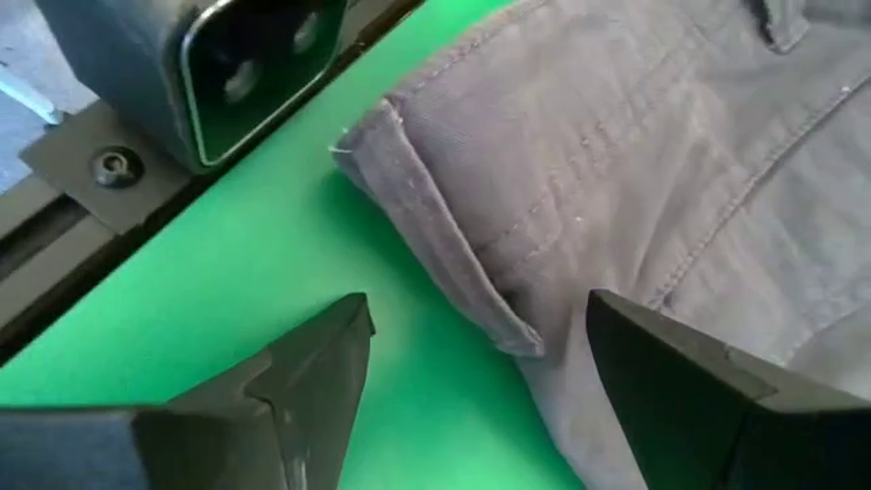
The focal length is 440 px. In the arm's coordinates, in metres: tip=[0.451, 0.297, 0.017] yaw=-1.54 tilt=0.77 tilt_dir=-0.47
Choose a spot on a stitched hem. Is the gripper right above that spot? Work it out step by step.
Stitched hem: pixel (463, 259)
Going straight down, the gripper lands at: (475, 320)
Offset right in the picture ≈ -0.013 m
Offset up in the picture ≈ 0.009 m
Picture right, in the arm's axes = (cos(yaw), sin(yaw)) = (cos(-1.54), sin(-1.54)) = (0.031, -1.000)
Picture up, in the arm's axes = (-sin(yaw), cos(yaw)) = (1.000, 0.031)
Move = offset right · picture right + offset up · picture up = -0.013 · (0.031, -1.000) + 0.009 · (1.000, 0.031) = (0.009, 0.013) m
Target = tip + move = (0.451, 0.297) + (0.009, 0.013) = (0.460, 0.310) m
Distance to move = √(0.009² + 0.013²) = 0.016 m
Lined up (within 0.02 m)? 0.016 < 0.02, so yes
